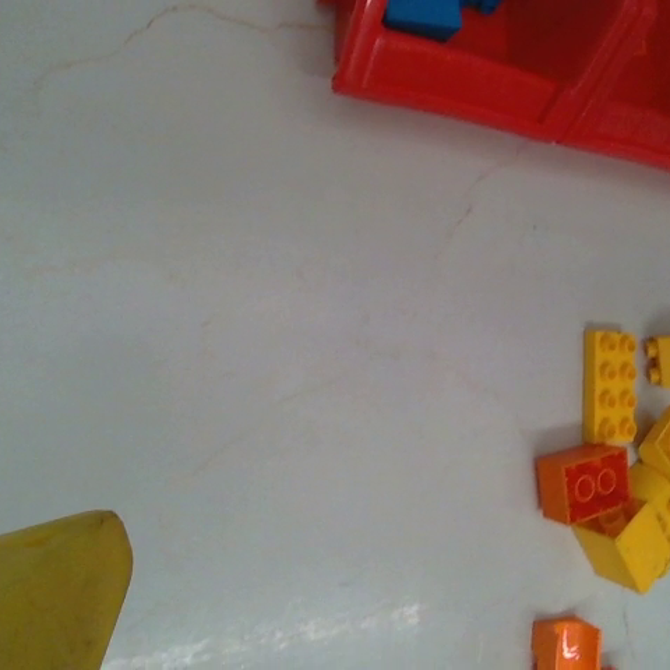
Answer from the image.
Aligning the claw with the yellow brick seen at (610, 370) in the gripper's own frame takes 12.0 centimeters to the right and 8.1 centimeters down.
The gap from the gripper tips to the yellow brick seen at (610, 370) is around 24.9 centimeters.
